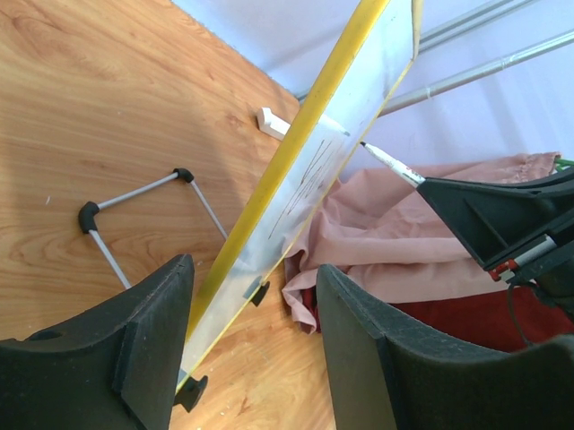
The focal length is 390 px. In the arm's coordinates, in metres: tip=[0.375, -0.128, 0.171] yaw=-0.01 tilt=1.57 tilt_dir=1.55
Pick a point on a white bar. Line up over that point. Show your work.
White bar: pixel (93, 233)
Where the gripper would land: (227, 276)
Offset right in the image ~ 0.014 m, ignoring height (the point only appears left of the landing spot because of the viewpoint)
Offset up in the image ~ 0.089 m
Image right, in the arm's axes = (cos(yaw), sin(yaw)) = (cos(-0.01), sin(-0.01)) = (1.000, -0.010)
Image up, in the arm's axes = (-sin(yaw), cos(yaw)) = (0.010, 1.000)
Move = offset right * image right + offset up * image up = 0.014 * (1.000, -0.010) + 0.089 * (0.010, 1.000) = (0.015, 0.089) m
New position = tip + move = (0.375, -0.128) + (0.015, 0.089) = (0.390, -0.039) m
Distance to move = sqrt(0.015**2 + 0.089**2) = 0.090 m
Lined up before the move (within 0.02 m)? 0.090 >= 0.02, so no
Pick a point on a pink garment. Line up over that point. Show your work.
Pink garment: pixel (381, 248)
Where the gripper would land: (227, 276)
Offset right in the image ~ 0.322 m
Offset up in the image ~ 0.209 m
Image right, in the arm's axes = (cos(yaw), sin(yaw)) = (cos(-0.01), sin(-0.01)) = (1.000, -0.010)
Image up, in the arm's axes = (-sin(yaw), cos(yaw)) = (0.010, 1.000)
Move = offset right * image right + offset up * image up = 0.322 * (1.000, -0.010) + 0.209 * (0.010, 1.000) = (0.324, 0.206) m
New position = tip + move = (0.375, -0.128) + (0.324, 0.206) = (0.699, 0.078) m
Distance to move = sqrt(0.324**2 + 0.206**2) = 0.384 m
Lined up before the move (within 0.02 m)? 0.384 >= 0.02, so no
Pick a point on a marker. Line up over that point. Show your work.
Marker: pixel (397, 166)
Where the gripper would land: (227, 276)
Offset right in the image ~ 0.145 m
Offset up in the image ~ 0.162 m
Image right, in the arm's axes = (cos(yaw), sin(yaw)) = (cos(-0.01), sin(-0.01)) = (1.000, -0.010)
Image up, in the arm's axes = (-sin(yaw), cos(yaw)) = (0.010, 1.000)
Move = offset right * image right + offset up * image up = 0.145 * (1.000, -0.010) + 0.162 * (0.010, 1.000) = (0.147, 0.161) m
New position = tip + move = (0.375, -0.128) + (0.147, 0.161) = (0.522, 0.033) m
Distance to move = sqrt(0.147**2 + 0.161**2) = 0.218 m
Lined up before the move (within 0.02 m)? 0.218 >= 0.02, so no
